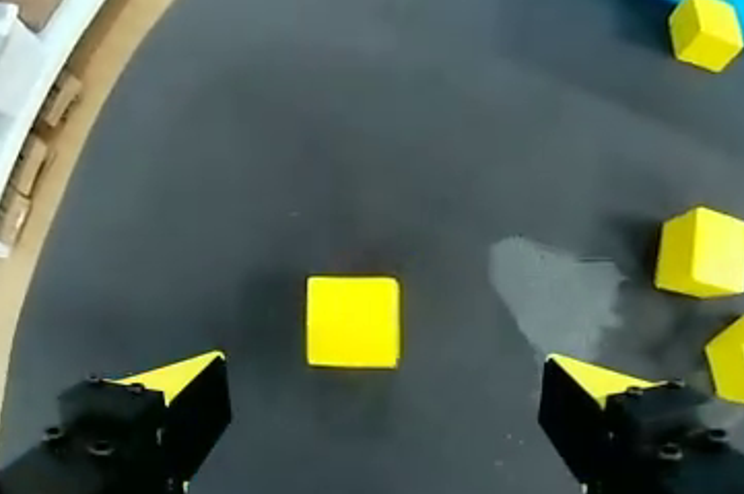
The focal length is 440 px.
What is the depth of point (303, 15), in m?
0.213
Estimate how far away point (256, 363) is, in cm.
17.0
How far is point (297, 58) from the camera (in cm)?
20.6
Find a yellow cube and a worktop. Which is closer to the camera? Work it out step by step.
Yellow cube: pixel (351, 324), depth: about 14.2 cm
Worktop: pixel (320, 73), depth: about 20.3 cm
Depths: 14.2 < 20.3
Answer: yellow cube
